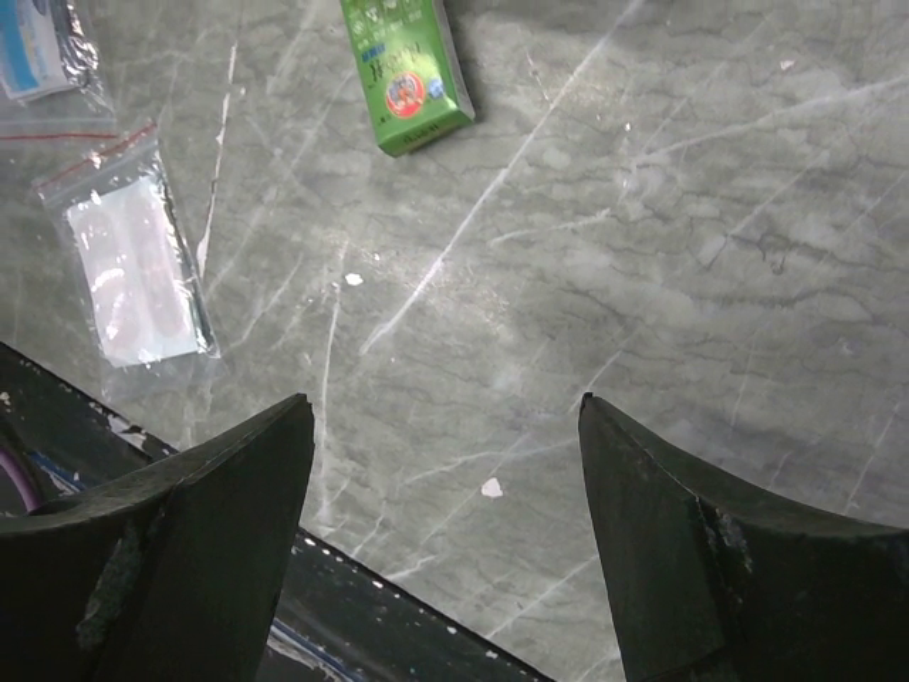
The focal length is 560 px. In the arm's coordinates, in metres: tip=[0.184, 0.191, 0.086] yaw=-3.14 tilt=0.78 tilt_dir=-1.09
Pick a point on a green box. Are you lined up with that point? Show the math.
Green box: pixel (405, 71)
Spot straight below the gripper: (534, 351)
Error right in the picture: about -0.041 m
Error up in the picture: about 0.100 m
Picture right, in the arm's axes = (cos(yaw), sin(yaw)) = (cos(-3.14), sin(-3.14)) = (-1.000, -0.002)
Picture up, in the arm's axes = (-sin(yaw), cos(yaw)) = (0.002, -1.000)
Move = error right * picture right + error up * picture up = -0.041 * (-1.000, -0.002) + 0.100 * (0.002, -1.000) = (0.041, -0.100) m
New position = tip + move = (0.184, 0.191) + (0.041, -0.100) = (0.225, 0.091) m
Distance to move = sqrt(0.041^2 + (-0.100)^2) = 0.108 m
Lined up (within 0.02 m)? 0.108 >= 0.02, so no
